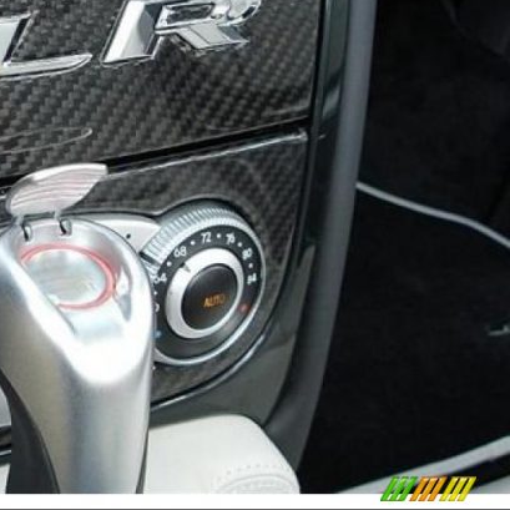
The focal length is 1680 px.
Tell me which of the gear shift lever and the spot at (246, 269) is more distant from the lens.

I'd go with the spot at (246, 269).

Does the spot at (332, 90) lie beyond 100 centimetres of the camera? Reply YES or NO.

NO

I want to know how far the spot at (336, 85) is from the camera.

Estimated at 55.9 centimetres.

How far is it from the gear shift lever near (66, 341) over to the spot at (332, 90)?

It's about 16.5 centimetres.

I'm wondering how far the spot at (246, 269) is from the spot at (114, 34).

It's about 10.6 centimetres.

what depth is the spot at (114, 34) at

Somewhere near 49.6 centimetres.

